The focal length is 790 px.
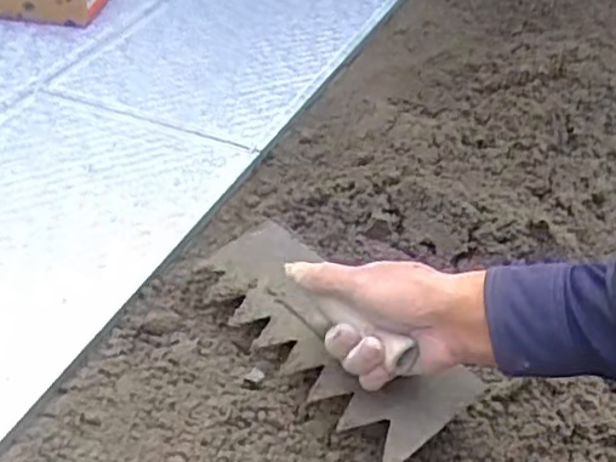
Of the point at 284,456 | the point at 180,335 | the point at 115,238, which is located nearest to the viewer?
the point at 284,456

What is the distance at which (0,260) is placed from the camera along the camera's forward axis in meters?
0.764

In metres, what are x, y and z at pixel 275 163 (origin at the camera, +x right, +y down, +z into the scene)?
(-0.035, -0.078, 0.919)

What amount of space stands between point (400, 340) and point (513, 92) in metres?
0.557

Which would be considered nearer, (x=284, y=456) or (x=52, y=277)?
(x=284, y=456)

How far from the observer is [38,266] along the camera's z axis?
75.5 cm

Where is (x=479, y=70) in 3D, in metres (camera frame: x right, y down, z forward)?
(0.243, -0.227, 1.103)

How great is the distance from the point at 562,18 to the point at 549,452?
2.642 ft

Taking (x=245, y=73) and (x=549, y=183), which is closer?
(x=549, y=183)

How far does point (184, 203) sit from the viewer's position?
838mm

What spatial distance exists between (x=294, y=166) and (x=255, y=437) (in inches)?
14.81

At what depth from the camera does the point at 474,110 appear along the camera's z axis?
101.3cm

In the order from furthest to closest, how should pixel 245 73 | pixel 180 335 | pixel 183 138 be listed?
pixel 245 73
pixel 183 138
pixel 180 335

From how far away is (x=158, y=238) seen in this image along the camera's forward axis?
80.6cm

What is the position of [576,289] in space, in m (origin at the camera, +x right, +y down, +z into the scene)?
(0.173, 0.038, 0.495)

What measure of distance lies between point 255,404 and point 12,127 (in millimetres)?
474

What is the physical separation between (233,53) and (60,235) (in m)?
0.398

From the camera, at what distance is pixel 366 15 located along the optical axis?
1205 millimetres

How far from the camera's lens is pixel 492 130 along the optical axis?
978 millimetres

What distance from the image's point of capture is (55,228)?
79.8 cm

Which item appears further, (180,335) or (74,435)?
(180,335)

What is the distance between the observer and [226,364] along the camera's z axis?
0.681m

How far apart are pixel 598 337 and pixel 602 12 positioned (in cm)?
99.2
